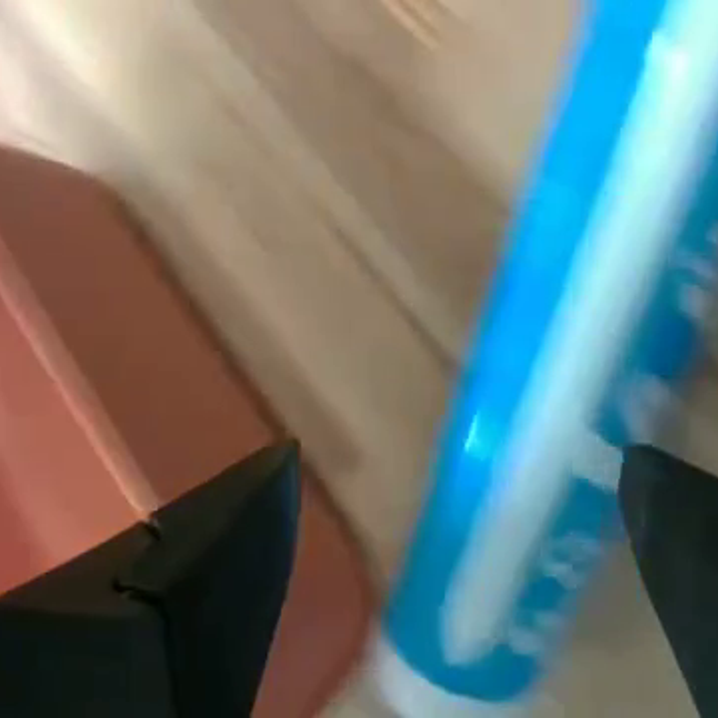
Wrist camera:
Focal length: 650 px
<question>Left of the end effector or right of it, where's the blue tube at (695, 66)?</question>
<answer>I'm going with right.</answer>
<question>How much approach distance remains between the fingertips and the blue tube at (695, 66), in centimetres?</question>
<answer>3.2 cm in the pointing direction.</answer>
